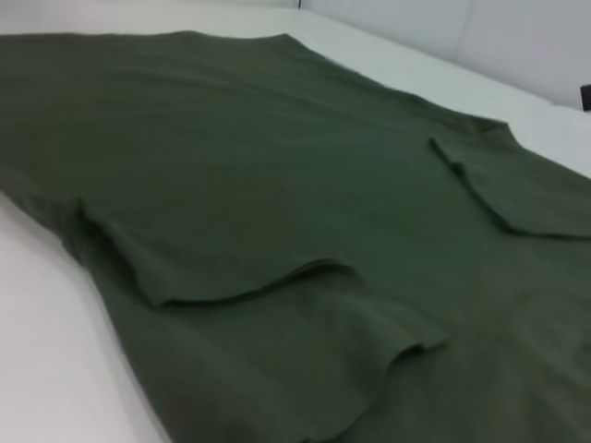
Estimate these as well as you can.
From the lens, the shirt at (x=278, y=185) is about 0.424 metres away.
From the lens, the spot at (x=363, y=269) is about 0.339 metres away.
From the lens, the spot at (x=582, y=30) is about 0.823 metres away.
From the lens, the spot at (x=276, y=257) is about 0.334 metres away.
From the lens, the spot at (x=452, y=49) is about 0.976 metres away.
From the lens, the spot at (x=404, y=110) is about 0.661 metres away.
